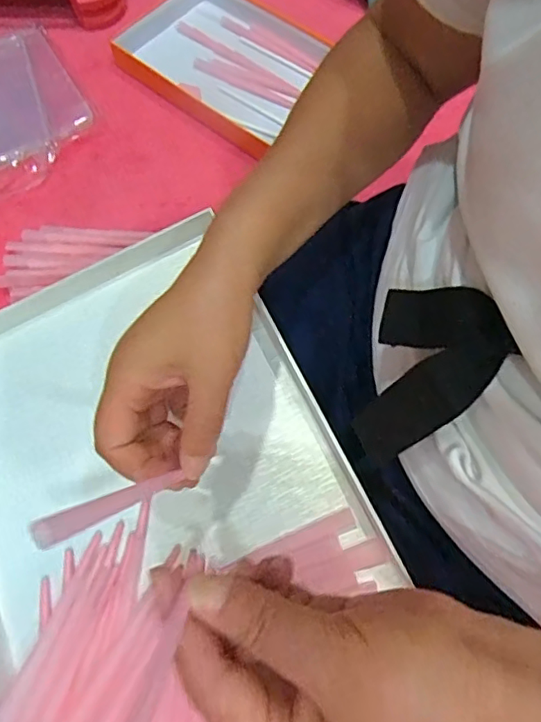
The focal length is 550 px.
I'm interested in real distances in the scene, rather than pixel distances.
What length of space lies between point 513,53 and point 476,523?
23.9cm

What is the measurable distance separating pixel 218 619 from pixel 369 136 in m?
0.283

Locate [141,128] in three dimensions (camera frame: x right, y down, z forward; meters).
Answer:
(-0.165, -0.300, 0.657)

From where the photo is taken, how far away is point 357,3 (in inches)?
29.28

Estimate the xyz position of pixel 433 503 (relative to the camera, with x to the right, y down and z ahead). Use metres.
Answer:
(0.095, 0.078, 0.346)

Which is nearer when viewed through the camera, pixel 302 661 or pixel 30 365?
pixel 302 661

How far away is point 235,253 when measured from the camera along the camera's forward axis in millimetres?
300

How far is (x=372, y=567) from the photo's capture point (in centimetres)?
37.5

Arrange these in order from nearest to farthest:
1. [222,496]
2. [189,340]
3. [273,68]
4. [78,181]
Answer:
[189,340] → [222,496] → [78,181] → [273,68]

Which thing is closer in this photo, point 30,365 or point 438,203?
point 438,203

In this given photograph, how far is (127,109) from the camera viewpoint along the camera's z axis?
0.667m

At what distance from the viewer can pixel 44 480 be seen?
0.409 m

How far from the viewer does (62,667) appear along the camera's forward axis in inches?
14.55

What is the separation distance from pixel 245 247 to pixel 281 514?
0.607 feet

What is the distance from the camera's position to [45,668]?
1.216 ft

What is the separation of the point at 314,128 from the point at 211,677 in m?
0.291

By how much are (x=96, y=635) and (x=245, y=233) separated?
264 millimetres

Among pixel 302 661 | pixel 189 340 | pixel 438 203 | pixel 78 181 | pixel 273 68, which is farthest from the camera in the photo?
pixel 273 68

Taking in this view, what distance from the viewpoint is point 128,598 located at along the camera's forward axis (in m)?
0.378

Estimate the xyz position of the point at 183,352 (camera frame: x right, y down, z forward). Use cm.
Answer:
(-4.7, -0.8, 29.7)

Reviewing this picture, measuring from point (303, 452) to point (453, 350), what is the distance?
6.15 inches

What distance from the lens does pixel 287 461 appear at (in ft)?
1.301

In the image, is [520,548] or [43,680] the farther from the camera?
[43,680]
